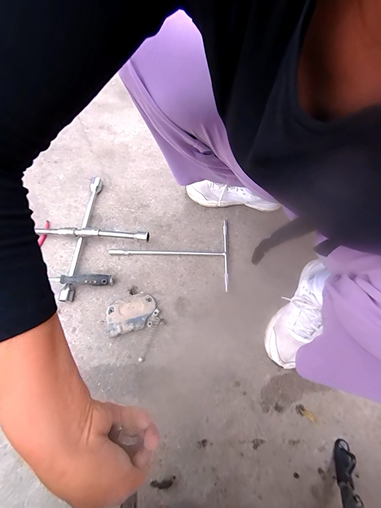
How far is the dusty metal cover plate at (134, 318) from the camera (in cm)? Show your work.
Edge pixels: (105, 323), (157, 305)
Physical size across the line of sight ≈ 12.3 cm
Size in the image = sqrt((157 - 105)^2 + (323 - 305)^2) = 55 px
Focal length ≈ 250 px
Depth = focal length * physical size / size in the image = 250 * 12.3 / 55 = 55.9 cm
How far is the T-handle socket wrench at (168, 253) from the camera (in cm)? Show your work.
Edge pixels: (108, 250), (228, 288)
Physical size across the line of sight ≈ 31.5 cm
Size in the image = sqrt((228 - 108)^2 + (288 - 250)^2) = 126 px
Depth = focal length * physical size / size in the image = 250 * 31.5 / 126 = 62.5 cm
